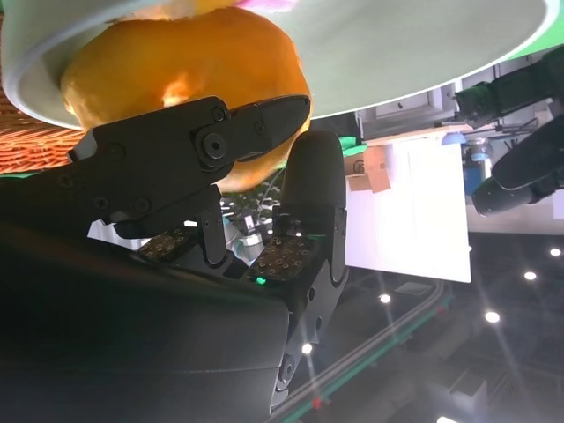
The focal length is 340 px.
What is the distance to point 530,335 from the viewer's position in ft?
12.363

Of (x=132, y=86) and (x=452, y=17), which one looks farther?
(x=452, y=17)

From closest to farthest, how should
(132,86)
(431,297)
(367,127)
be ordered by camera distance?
1. (132,86)
2. (367,127)
3. (431,297)

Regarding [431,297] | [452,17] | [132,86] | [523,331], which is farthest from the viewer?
[431,297]

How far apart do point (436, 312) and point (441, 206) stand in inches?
109.49

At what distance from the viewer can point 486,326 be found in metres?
4.117

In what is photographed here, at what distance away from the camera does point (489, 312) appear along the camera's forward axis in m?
4.411

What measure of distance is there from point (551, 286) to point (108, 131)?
18.805ft

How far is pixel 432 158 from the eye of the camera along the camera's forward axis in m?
2.489

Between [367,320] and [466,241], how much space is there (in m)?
2.909

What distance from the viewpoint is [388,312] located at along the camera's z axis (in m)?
5.096

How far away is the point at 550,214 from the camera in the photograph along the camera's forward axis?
14.812 feet

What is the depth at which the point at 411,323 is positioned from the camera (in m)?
4.395

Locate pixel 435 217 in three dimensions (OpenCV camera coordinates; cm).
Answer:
(112.7, 5.1, 257.6)

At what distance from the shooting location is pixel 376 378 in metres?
3.676

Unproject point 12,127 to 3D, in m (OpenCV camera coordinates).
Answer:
(-0.164, -0.050, 0.203)

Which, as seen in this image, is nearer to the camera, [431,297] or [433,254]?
[433,254]

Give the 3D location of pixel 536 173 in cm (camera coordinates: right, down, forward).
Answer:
(11.1, -1.7, 15.1)

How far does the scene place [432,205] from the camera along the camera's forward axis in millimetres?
2572

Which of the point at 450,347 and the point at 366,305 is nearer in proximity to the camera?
the point at 450,347

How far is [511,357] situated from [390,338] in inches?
48.46

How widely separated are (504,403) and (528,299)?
73.13 inches

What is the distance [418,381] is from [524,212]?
2872mm
